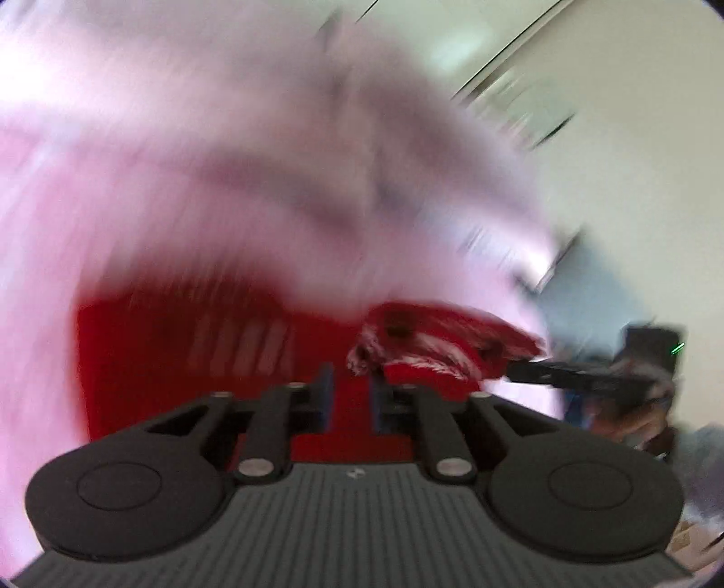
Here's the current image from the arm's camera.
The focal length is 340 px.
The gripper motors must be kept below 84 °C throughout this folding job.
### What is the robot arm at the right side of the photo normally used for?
It is normally used for grasping and moving objects.

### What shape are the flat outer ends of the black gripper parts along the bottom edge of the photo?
They are rounded, with a circular outline marked on each one.

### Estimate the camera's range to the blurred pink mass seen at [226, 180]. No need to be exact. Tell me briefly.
Maybe 30 cm.

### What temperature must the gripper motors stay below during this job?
The gripper motors must stay below 84 °C.

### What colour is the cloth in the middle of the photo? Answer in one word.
Red

